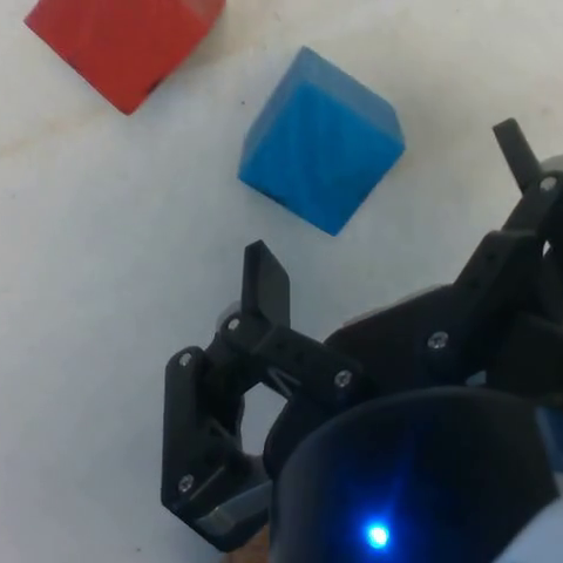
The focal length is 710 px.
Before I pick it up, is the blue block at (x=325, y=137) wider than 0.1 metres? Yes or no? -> no
